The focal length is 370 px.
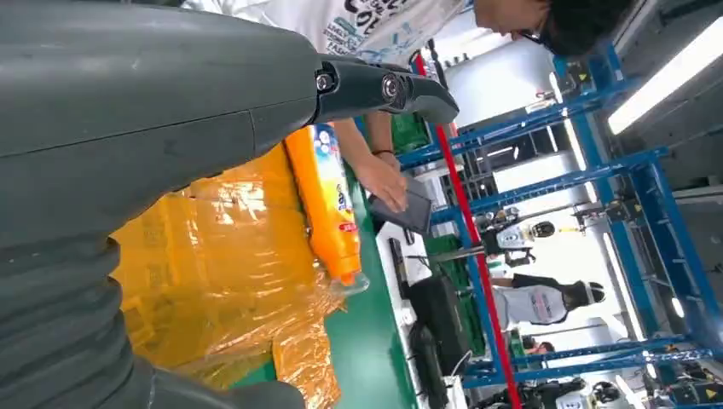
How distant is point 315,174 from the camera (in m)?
0.50

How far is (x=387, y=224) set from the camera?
949mm

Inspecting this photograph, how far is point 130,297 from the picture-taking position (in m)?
0.27
